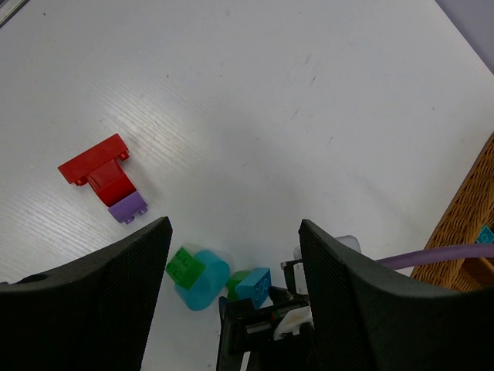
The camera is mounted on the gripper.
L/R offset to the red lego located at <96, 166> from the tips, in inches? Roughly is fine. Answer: Left 6 in
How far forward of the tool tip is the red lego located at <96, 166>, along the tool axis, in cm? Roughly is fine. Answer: 12 cm
